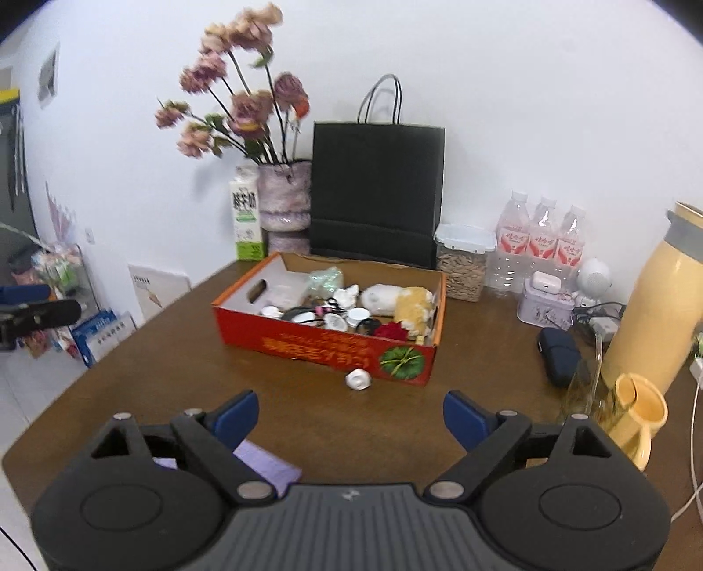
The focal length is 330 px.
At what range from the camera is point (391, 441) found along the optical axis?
13.89 inches

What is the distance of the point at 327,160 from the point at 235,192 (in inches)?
9.99

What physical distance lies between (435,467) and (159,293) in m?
1.246

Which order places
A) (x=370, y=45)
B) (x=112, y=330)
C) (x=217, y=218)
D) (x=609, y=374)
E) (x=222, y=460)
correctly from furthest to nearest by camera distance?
(x=112, y=330)
(x=217, y=218)
(x=370, y=45)
(x=609, y=374)
(x=222, y=460)

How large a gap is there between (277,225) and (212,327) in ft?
0.868

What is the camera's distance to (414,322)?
0.478 metres

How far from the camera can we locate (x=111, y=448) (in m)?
0.065

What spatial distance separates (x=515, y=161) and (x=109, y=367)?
0.831 m

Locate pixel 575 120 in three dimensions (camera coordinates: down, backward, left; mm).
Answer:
(-377, -432, -427)

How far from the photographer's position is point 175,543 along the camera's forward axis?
37 millimetres

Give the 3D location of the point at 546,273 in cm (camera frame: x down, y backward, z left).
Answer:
(-8.7, -56.6, -38.5)

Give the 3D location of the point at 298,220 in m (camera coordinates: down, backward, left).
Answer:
(-0.203, -0.663, 0.114)

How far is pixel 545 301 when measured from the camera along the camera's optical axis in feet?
1.716

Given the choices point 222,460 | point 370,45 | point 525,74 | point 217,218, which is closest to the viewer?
point 222,460

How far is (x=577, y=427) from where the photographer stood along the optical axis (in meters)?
0.074

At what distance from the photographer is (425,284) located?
576 millimetres

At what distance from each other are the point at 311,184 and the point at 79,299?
5.749 ft

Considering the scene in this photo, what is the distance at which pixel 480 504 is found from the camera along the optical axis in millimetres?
51

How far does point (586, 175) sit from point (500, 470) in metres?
0.674

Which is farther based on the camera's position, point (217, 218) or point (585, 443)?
point (217, 218)

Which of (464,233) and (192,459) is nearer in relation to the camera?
(192,459)

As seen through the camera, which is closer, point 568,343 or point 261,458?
point 261,458

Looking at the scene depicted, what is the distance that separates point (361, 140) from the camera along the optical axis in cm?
53.2
